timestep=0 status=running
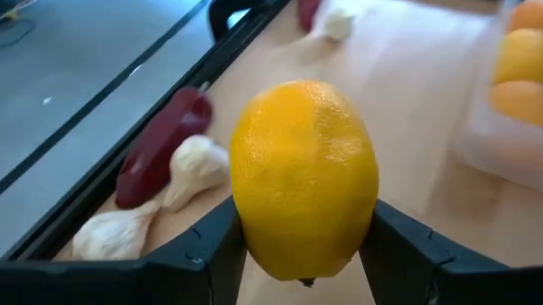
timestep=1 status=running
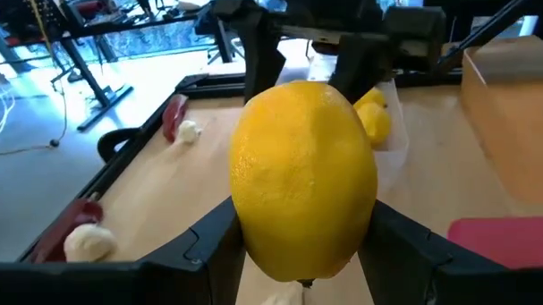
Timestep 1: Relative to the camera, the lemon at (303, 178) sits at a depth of 7.8 cm.
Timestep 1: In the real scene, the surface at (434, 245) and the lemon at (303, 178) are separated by 3.5 cm, point to point.
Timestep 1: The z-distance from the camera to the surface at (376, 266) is 8.3 cm.
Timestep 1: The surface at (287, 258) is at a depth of 8.4 cm.
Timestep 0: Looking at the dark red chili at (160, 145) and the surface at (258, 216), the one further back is the dark red chili at (160, 145).
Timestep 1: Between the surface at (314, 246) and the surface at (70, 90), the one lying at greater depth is the surface at (70, 90).
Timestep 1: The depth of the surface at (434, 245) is 6.6 cm.
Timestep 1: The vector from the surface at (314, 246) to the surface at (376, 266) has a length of 2.0 cm.
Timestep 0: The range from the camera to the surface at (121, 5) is 212.6 cm.
